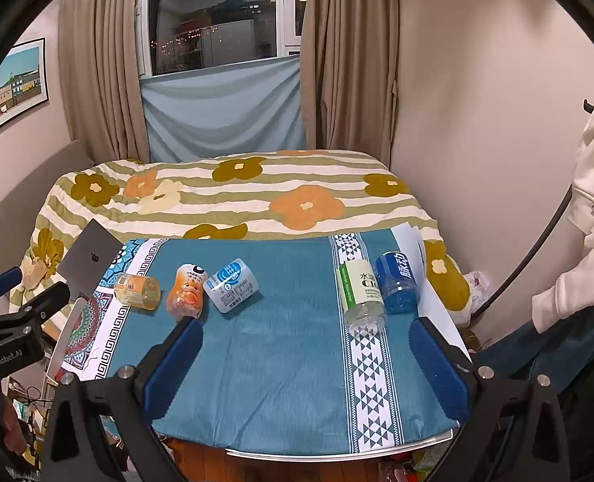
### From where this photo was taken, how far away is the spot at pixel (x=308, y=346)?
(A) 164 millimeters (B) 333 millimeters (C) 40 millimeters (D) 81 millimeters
B

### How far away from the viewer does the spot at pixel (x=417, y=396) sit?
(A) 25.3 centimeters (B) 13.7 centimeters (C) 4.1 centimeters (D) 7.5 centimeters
A

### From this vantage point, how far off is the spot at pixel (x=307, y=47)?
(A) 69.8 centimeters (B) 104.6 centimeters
B

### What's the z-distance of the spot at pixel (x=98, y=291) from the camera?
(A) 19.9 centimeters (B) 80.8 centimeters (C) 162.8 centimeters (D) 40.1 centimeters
D

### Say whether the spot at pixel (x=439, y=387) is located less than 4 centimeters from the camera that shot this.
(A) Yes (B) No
B

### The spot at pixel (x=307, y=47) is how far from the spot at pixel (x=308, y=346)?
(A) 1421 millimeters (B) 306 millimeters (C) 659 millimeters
A

